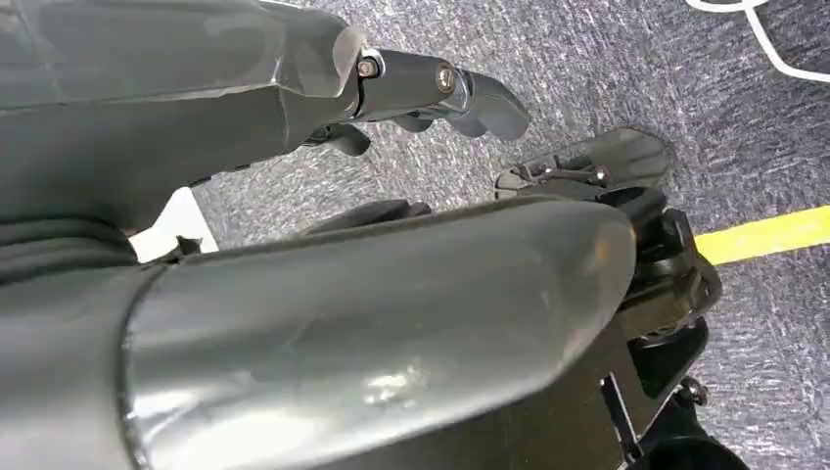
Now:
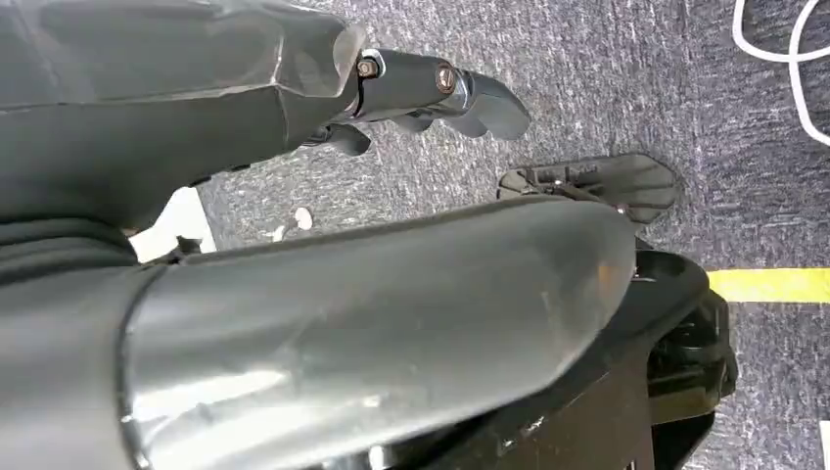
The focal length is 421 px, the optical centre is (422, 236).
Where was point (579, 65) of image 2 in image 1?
[547, 57]
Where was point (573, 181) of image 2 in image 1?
[564, 167]
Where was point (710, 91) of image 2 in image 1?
[676, 54]
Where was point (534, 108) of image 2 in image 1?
hidden
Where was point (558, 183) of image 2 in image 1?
[549, 171]
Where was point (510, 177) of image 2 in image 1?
[504, 178]
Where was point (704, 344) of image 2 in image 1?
[671, 255]
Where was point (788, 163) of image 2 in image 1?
[772, 105]
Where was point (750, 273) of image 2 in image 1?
[763, 223]
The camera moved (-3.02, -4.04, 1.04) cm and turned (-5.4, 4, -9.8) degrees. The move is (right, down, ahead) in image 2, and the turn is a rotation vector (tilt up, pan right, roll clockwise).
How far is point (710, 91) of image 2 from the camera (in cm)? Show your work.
Same point in image 1: (676, 54)
Lens distortion: small
Corrected for the turn = (676, 54) rotated by (5.4, -4, 9.8) degrees = (677, 58)
Shift in x = 677 − 710 = -33 px
Pixels from centre = 677 − 422 = 255 px
Depth = (focal length × move right − pixels from centre × move ahead) / shift = (421 × (-3.02) − 255 × 1.04) / (-33) = (-1271.42 − 265.2) / (-33) = -1536.62 / (-33) = 46.6 cm
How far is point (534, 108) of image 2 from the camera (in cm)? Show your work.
Same point in image 1: hidden, so can't triangulate
Depth by eye ≈ 57.1 cm
